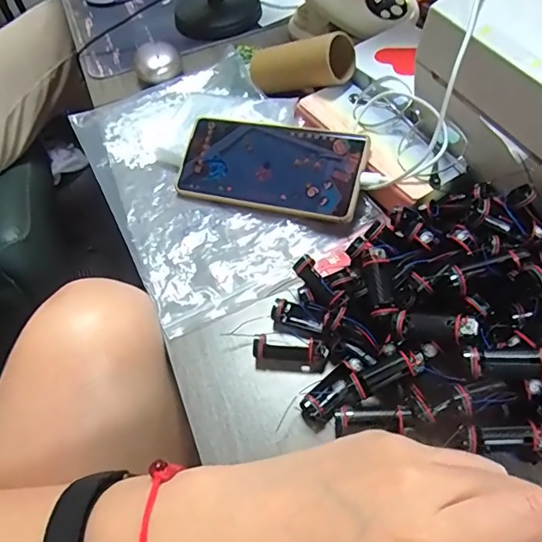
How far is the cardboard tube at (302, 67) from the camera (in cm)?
47.2
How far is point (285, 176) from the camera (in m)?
0.421
